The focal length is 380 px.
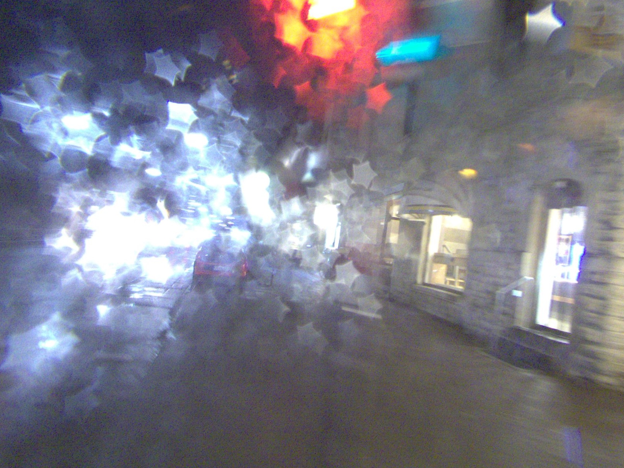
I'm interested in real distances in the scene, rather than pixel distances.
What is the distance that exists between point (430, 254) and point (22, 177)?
174 feet

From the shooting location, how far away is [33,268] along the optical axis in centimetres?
974

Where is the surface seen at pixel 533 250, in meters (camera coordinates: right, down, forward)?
(3.79, 0.27, 6.68)

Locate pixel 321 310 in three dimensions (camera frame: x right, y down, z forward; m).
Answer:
(0.20, 1.62, 8.48)

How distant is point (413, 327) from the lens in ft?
24.8

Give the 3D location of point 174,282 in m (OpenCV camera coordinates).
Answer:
(-4.01, 1.37, 11.15)

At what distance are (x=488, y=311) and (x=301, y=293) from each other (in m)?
5.04

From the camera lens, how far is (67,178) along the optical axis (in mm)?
58514

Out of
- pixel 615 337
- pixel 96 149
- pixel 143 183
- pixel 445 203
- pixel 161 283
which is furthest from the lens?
pixel 143 183

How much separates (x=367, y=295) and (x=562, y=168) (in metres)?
6.89

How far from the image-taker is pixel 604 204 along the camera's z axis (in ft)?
17.8

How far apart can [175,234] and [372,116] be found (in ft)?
154

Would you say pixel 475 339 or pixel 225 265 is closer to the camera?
pixel 475 339

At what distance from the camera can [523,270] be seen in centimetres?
672

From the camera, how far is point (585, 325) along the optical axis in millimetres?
5380

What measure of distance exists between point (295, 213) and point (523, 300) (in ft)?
23.3

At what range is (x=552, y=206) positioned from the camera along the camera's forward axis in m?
6.65

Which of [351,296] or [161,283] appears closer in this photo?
[161,283]

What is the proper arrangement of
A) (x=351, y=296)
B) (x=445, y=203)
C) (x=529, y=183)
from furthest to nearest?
(x=351, y=296)
(x=445, y=203)
(x=529, y=183)

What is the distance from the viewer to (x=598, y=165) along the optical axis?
18.4ft

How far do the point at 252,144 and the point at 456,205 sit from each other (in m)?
4.57

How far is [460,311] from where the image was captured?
835 cm

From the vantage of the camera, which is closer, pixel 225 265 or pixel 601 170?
pixel 601 170
